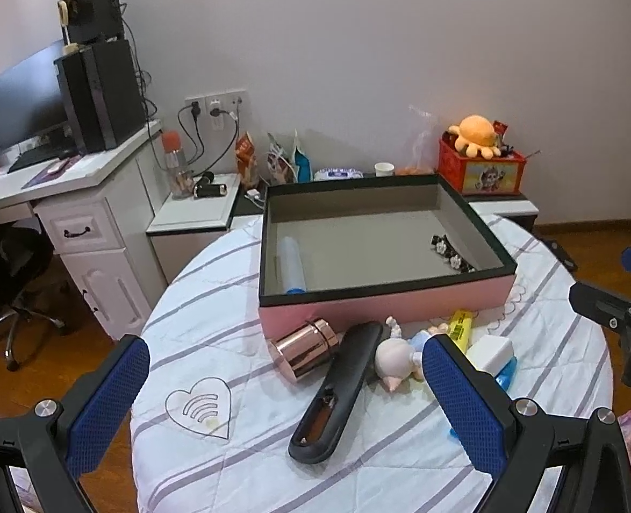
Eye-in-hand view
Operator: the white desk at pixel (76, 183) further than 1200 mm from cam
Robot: no
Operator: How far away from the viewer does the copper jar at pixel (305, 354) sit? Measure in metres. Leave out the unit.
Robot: 0.278
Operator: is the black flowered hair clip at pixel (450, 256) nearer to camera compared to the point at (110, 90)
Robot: yes
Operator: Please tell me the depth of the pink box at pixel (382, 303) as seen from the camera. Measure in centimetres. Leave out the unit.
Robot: 31.8
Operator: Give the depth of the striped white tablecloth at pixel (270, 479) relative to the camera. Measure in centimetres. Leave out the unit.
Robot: 21.5
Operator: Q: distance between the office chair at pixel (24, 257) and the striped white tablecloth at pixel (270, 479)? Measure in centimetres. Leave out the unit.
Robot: 140.0
